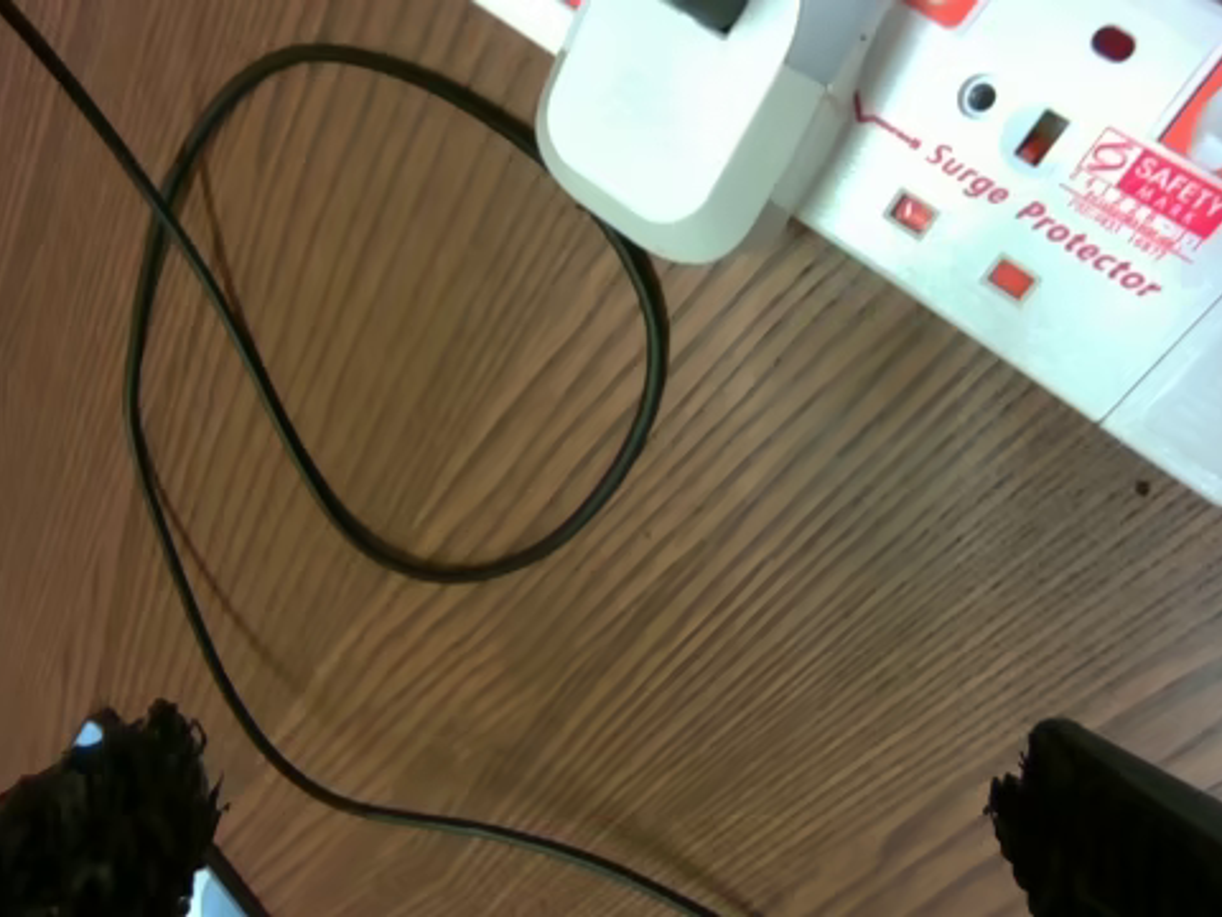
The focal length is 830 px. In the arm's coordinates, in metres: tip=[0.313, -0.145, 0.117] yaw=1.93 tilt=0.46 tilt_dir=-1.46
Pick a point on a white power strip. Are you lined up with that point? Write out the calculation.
White power strip: at (1144, 192)
Where the gripper would land: (850, 452)
Error right in the picture ≈ 0.050 m
Error up in the picture ≈ 0.062 m
Picture right, in the arm's axes = (cos(yaw), sin(yaw)) = (cos(1.93), sin(1.93)) = (-0.352, 0.936)
Picture up, in the arm's axes = (-sin(yaw), cos(yaw)) = (-0.936, -0.352)
Move = error right × picture right + error up × picture up = 0.050 × (-0.352, 0.936) + 0.062 × (-0.936, -0.352) = (-0.076, 0.025) m
Target = tip + move = (0.313, -0.145) + (-0.076, 0.025) = (0.237, -0.120) m
Distance to move = √((-0.076)² + 0.025²) = 0.080 m
Lined up (within 0.02 m)? 0.080 ≥ 0.02, so no
